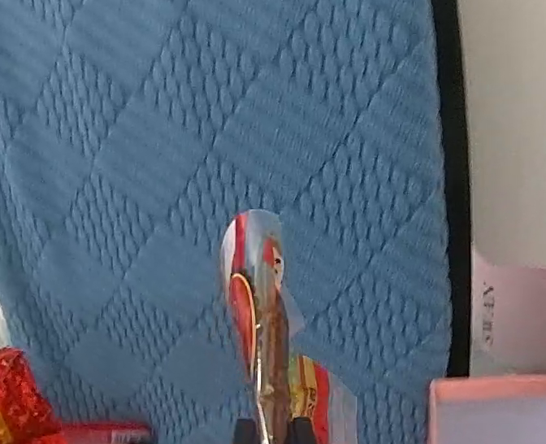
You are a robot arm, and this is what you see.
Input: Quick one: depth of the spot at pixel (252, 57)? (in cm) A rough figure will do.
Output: 33 centimeters
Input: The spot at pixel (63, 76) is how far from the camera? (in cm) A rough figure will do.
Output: 38 centimeters
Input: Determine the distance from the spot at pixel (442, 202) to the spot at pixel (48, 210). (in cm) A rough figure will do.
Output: 28 centimeters
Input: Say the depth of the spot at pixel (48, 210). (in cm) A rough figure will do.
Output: 42 centimeters
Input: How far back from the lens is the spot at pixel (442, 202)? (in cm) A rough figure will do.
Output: 33 centimeters
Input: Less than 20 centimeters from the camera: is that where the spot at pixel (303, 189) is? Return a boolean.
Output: False
